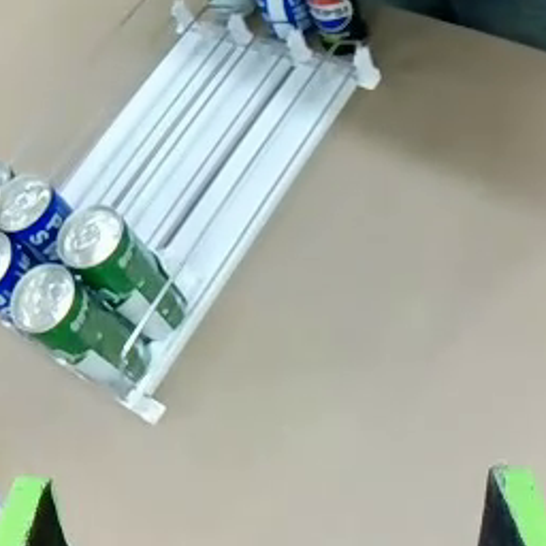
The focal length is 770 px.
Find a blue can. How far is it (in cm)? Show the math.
Position in the image: (28, 210)
Opposite edges: (20, 239), (54, 193)
Size in pixels = √((54 − 20)² + (239 − 193)²) = 57 px
Real size ≈ 4.3 cm
Depth = focal length × real size / size in pixels = 770 × 4.3 / 57 = 58.1 cm
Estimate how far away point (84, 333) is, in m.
0.530
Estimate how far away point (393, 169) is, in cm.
66.1
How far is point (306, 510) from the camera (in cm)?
54.0
